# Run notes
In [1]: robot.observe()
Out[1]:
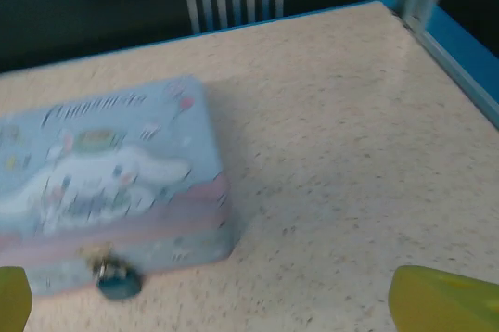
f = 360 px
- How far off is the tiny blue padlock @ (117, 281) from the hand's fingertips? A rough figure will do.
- roughly 6 in
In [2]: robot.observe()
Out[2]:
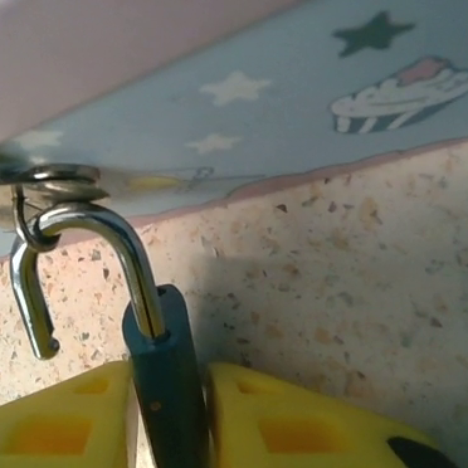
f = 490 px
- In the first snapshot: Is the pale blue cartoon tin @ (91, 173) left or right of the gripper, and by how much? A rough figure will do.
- 3 in to the left
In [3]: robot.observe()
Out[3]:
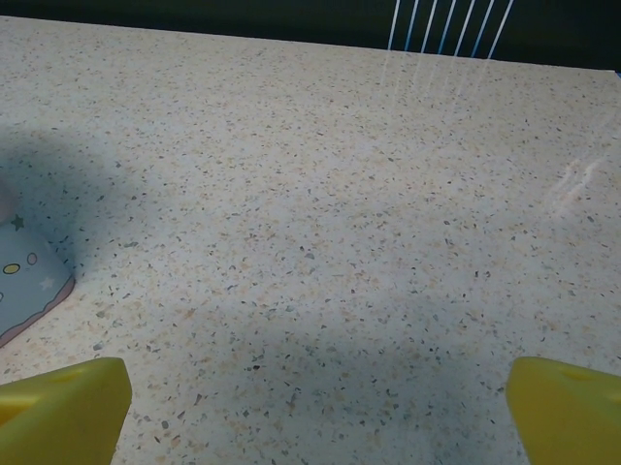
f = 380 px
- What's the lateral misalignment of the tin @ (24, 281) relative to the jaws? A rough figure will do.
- 5 in to the left
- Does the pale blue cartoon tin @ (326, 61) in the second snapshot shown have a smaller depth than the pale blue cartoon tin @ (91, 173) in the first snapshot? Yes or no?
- yes
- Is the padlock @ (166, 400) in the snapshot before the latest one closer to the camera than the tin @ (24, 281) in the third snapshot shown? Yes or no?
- yes
